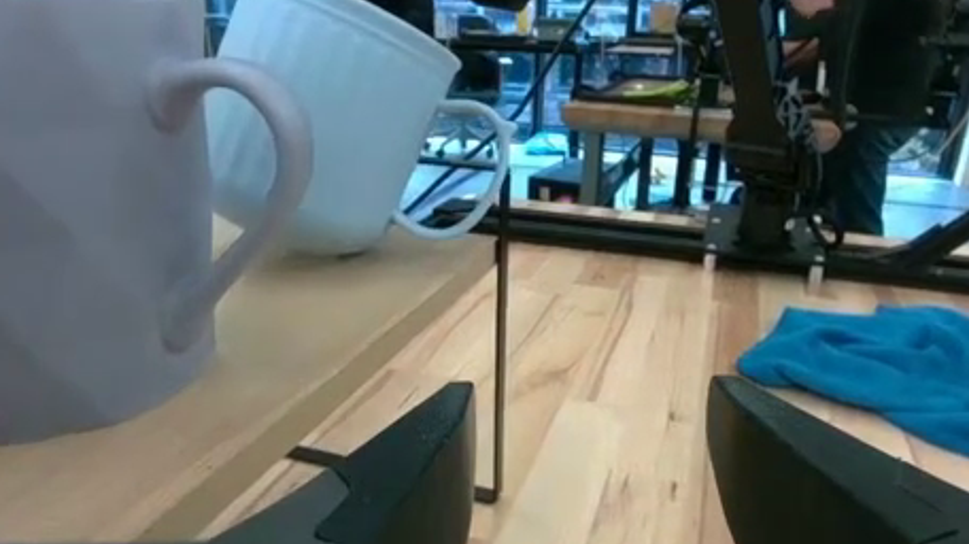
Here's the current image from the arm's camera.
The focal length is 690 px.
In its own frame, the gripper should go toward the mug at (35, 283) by 11 centimetres left and 1 centimetre up.
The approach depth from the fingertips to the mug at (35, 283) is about 4 centimetres.
